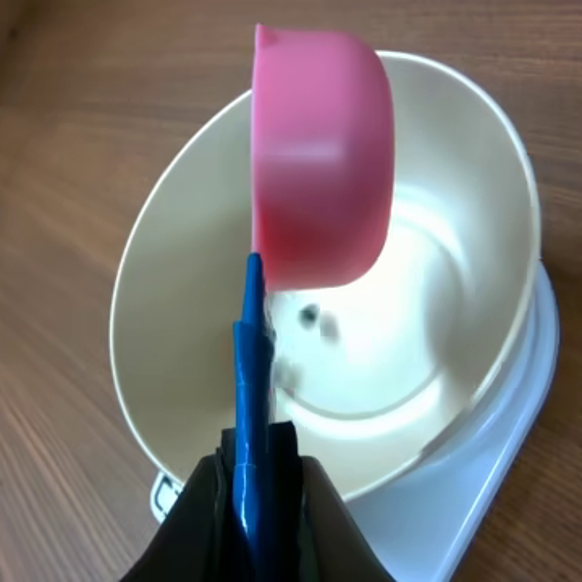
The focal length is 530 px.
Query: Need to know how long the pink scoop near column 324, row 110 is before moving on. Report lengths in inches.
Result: 2.5
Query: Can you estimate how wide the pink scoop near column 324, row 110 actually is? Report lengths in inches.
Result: 1.3
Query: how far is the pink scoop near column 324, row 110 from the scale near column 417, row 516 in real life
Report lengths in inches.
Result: 6.3
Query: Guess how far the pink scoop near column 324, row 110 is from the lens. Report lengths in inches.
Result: 4.7
